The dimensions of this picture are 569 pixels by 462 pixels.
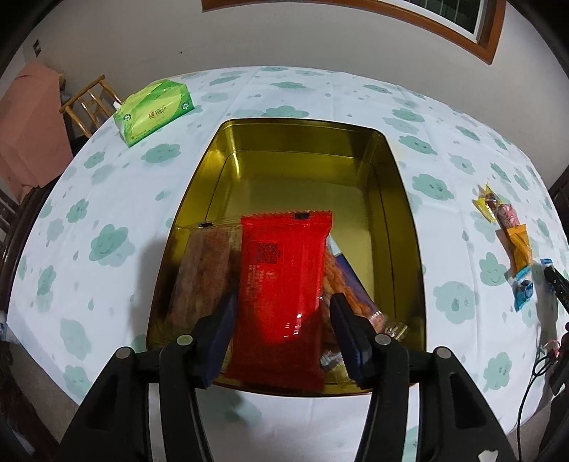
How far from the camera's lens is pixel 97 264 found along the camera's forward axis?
0.602 ft

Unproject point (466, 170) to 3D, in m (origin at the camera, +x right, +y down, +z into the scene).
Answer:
(0.298, -0.118, 0.252)

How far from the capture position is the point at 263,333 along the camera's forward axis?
0.390 ft

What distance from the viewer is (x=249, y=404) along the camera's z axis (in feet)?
0.432

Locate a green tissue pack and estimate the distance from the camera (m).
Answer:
(153,112), 0.264 m

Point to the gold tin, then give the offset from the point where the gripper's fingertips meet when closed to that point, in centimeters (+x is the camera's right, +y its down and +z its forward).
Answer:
[302, 139], offset (2.2, -14.9, 9.5)

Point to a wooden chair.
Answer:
(89, 107)

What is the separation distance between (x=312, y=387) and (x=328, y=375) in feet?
0.047

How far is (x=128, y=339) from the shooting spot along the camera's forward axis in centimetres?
15.0

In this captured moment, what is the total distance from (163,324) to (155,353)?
0.060 metres

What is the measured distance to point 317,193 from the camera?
0.221m

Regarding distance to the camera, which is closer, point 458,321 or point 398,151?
point 458,321

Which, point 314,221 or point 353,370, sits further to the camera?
point 314,221

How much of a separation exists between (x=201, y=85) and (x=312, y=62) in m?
0.796

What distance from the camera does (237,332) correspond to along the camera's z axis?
12.0 centimetres

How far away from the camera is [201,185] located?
7.15 inches

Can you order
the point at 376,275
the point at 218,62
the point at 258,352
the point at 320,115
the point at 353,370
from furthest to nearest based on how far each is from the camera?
the point at 218,62, the point at 320,115, the point at 376,275, the point at 258,352, the point at 353,370

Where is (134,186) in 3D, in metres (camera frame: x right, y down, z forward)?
(-0.197, -0.073, 0.234)

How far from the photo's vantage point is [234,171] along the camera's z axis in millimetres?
234

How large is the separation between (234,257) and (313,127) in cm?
16.3

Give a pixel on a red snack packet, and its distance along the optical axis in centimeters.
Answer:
[283, 284], 12.7 centimeters
